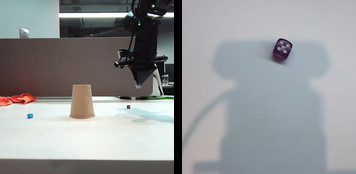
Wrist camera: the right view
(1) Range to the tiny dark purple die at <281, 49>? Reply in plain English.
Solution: As far as I can tell, the tiny dark purple die at <281, 49> is 19.2 cm from the camera.
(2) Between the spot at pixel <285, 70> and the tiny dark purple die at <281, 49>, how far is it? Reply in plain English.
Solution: Straight-line distance, the tiny dark purple die at <281, 49> to the spot at pixel <285, 70>: 1.8 cm.
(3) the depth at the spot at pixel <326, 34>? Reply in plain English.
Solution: The depth at the spot at pixel <326, 34> is 20.9 cm.
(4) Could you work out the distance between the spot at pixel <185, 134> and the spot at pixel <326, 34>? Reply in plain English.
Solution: Measured point to point, the spot at pixel <185, 134> and the spot at pixel <326, 34> are 13.6 cm apart.
